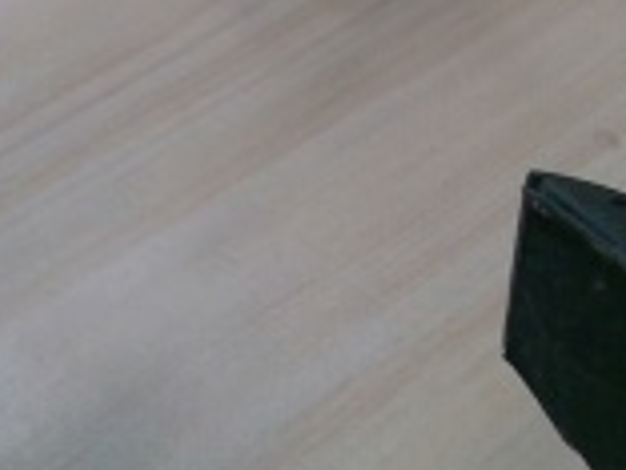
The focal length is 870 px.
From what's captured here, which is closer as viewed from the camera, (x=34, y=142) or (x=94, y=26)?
(x=34, y=142)

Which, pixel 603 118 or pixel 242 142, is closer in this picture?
pixel 242 142

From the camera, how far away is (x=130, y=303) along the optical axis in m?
0.156

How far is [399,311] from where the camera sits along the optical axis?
17.4cm

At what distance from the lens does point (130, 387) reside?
0.148 m

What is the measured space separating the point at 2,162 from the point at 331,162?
0.068m

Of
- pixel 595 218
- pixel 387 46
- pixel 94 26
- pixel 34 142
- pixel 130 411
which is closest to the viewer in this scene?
pixel 595 218

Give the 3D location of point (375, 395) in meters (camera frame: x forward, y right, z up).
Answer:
(0.163, 0.010, -0.029)

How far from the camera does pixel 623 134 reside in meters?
0.220

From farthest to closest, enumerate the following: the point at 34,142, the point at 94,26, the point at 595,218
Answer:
the point at 94,26 → the point at 34,142 → the point at 595,218

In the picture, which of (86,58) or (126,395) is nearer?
(126,395)

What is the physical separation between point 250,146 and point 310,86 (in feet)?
0.078

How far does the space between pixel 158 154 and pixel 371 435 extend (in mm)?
67

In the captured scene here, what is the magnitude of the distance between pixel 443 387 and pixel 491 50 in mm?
93

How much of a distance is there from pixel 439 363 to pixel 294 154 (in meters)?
0.051

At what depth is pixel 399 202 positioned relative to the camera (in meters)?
0.188

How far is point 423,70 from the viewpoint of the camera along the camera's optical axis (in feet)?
0.694

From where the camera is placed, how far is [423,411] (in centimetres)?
16.4

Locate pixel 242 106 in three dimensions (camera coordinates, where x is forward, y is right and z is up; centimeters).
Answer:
(18.8, -1.5, 2.8)

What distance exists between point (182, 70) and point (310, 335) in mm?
66

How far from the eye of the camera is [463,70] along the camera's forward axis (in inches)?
8.48

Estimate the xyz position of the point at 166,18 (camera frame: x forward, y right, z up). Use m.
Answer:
(0.195, -0.034, 0.050)

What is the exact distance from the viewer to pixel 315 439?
0.507 feet
